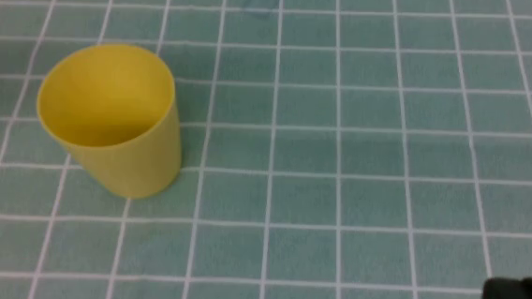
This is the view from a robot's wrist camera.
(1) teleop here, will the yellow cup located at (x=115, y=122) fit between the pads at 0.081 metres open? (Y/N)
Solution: N.
